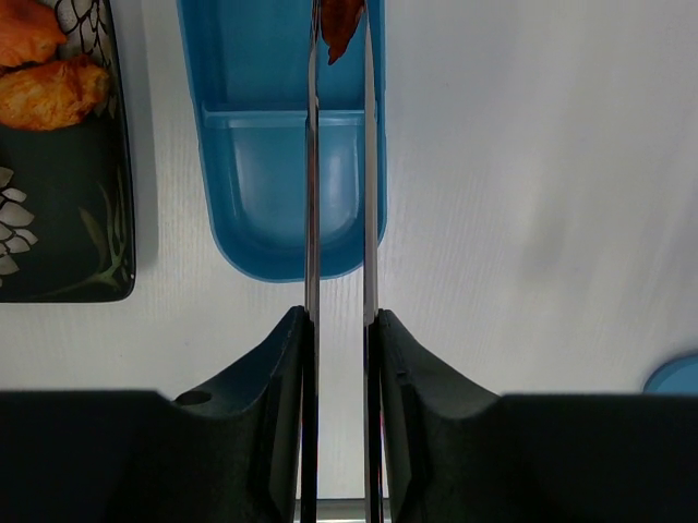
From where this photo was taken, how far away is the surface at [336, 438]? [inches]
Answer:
14.0 inches
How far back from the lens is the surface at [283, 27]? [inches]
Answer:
9.7 inches
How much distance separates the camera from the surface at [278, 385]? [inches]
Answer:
3.2 inches
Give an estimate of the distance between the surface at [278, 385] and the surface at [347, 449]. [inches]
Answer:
12.2 inches
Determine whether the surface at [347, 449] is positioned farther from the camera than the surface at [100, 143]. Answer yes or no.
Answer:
Yes
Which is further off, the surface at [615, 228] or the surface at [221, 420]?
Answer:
The surface at [615, 228]
